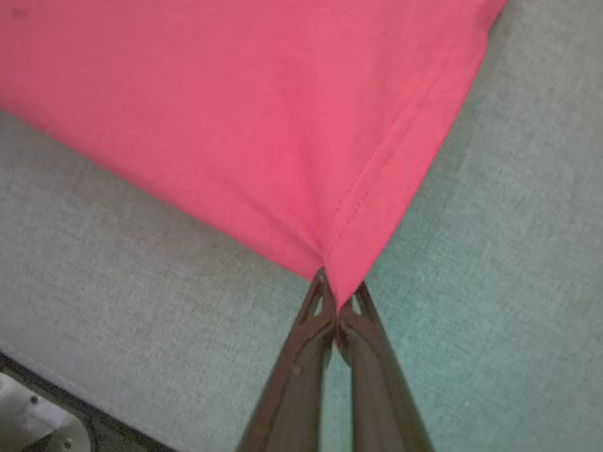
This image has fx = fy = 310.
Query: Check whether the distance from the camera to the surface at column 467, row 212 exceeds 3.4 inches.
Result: yes
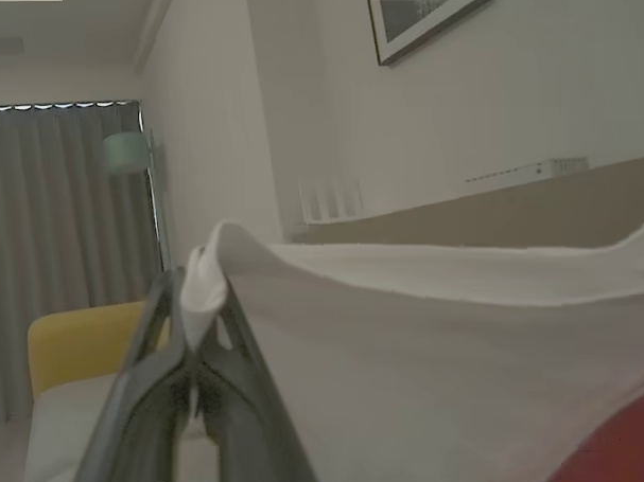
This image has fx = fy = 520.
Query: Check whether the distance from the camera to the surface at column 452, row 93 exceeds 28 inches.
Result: yes
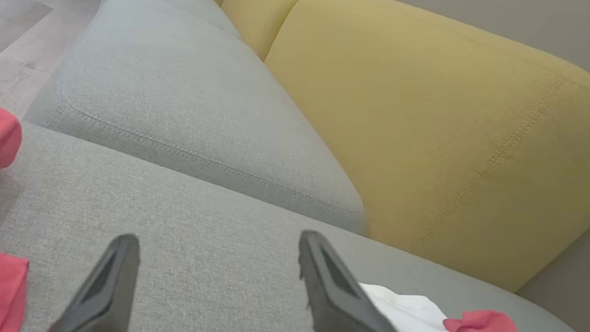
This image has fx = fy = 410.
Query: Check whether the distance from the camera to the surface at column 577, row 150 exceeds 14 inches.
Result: yes
